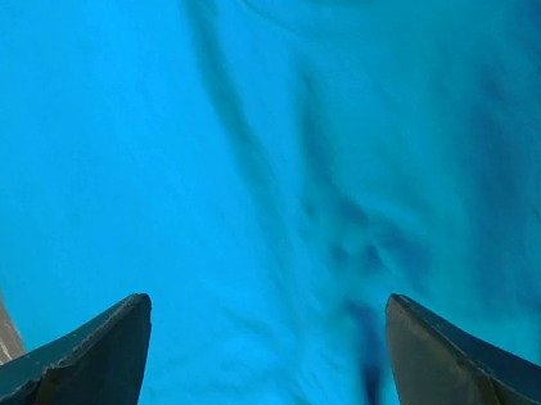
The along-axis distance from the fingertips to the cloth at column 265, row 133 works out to 0.12 m.
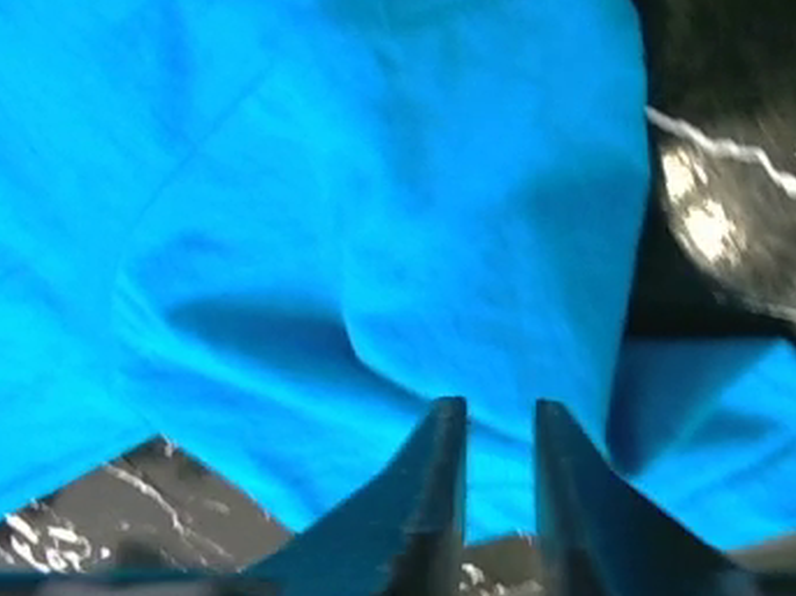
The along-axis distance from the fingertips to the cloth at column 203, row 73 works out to 0.07 m.
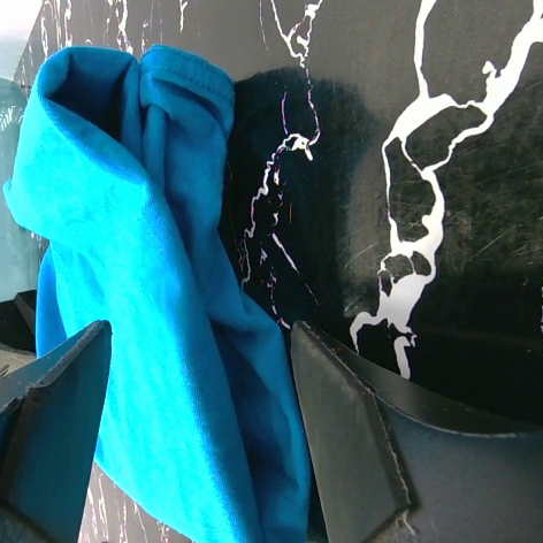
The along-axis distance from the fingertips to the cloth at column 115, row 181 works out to 0.04 m.
